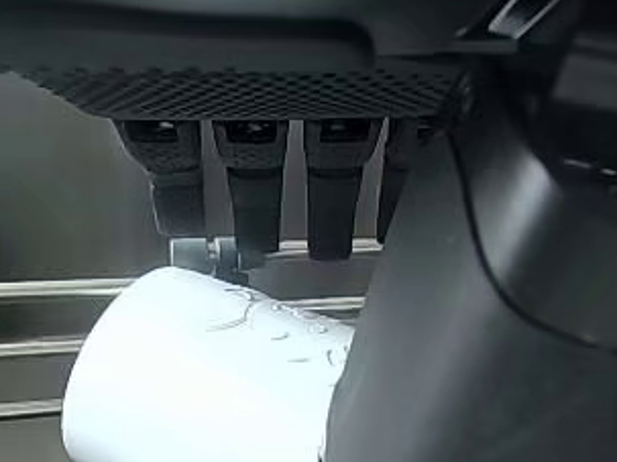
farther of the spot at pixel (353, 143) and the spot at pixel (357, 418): the spot at pixel (353, 143)
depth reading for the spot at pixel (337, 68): 6.4cm
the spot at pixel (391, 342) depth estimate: 6.9cm
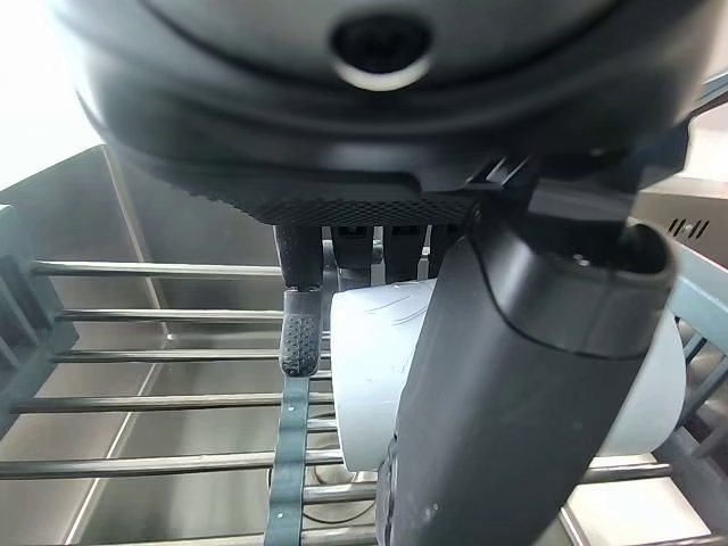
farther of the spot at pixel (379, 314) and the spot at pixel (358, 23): the spot at pixel (379, 314)
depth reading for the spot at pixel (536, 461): 6.2cm
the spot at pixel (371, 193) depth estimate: 6.4cm
